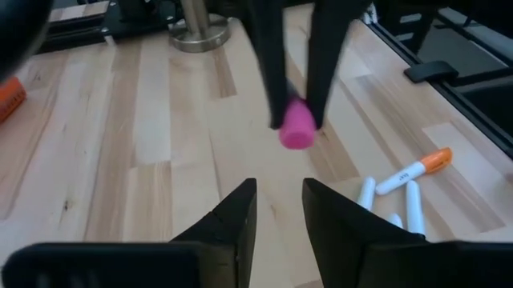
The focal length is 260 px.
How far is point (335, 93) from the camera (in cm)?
32.0
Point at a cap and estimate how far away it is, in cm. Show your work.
Pixel: (296, 131)
Edge pixels: (284, 124), (314, 124)
Apparent size = 314 − 284 = 30 px
True size ≈ 1.2 cm
Distance from the camera = focal length × true size ÷ apparent size = 260 × 1.2 ÷ 30 = 10.4 cm
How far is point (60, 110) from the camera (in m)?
0.34
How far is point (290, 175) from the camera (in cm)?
25.0
